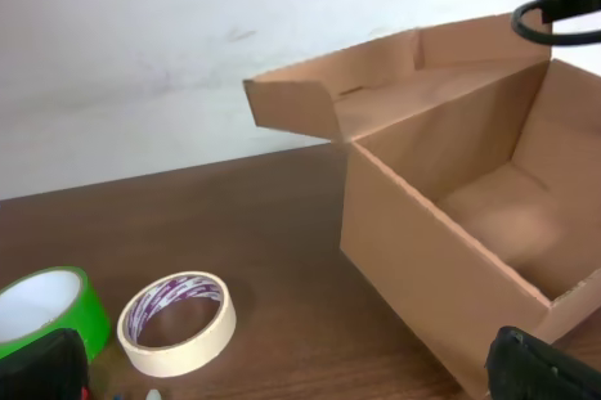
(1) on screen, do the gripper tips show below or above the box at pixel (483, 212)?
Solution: below
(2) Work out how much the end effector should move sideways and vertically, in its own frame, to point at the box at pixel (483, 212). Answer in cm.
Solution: 15.3 cm to the right; 8.2 cm down
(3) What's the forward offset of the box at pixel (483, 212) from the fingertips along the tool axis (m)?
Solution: 0.224 m
